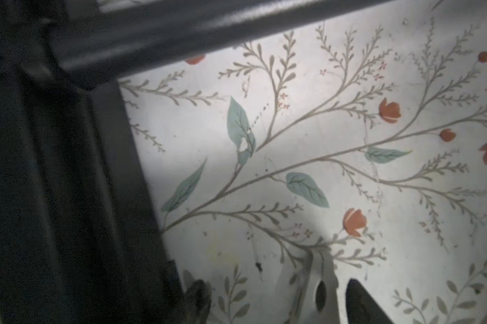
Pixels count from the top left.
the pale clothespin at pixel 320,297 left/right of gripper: right
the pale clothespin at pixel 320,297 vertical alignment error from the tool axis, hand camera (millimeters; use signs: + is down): +3
